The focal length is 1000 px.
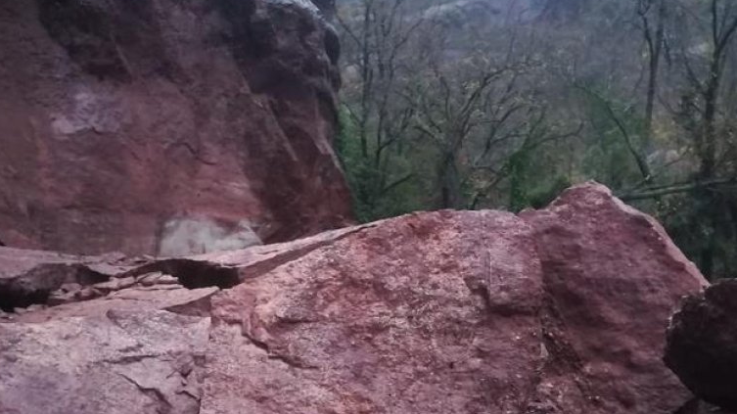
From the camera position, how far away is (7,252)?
5775 mm

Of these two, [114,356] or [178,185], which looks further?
[178,185]

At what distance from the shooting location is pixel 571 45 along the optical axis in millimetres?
19661

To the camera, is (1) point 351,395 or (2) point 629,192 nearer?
(1) point 351,395

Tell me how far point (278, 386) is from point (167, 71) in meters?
6.56

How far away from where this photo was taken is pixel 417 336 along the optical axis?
426 cm

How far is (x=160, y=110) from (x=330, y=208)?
8.83 feet

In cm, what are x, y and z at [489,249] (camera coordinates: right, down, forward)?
(55, 19, 455)

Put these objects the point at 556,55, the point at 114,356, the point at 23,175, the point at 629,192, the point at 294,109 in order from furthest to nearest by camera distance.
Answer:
the point at 556,55 → the point at 629,192 → the point at 294,109 → the point at 23,175 → the point at 114,356

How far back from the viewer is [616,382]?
4830 mm

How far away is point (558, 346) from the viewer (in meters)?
4.99

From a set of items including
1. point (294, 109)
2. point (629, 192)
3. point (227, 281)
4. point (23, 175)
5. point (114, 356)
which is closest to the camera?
point (114, 356)

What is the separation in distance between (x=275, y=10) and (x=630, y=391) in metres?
7.58

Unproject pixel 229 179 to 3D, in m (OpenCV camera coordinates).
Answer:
(-1.42, -0.28, 10.41)

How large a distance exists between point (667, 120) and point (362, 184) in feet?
18.0

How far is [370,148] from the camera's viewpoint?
1747 centimetres

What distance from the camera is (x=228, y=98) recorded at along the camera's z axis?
10759 millimetres

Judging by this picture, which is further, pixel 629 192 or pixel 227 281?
pixel 629 192

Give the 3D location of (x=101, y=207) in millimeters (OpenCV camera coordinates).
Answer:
(-2334, 6, 9016)

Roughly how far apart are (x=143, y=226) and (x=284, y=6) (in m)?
3.42

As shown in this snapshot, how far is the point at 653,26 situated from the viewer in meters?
18.2

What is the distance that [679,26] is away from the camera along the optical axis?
17632 mm

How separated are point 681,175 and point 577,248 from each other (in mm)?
11318
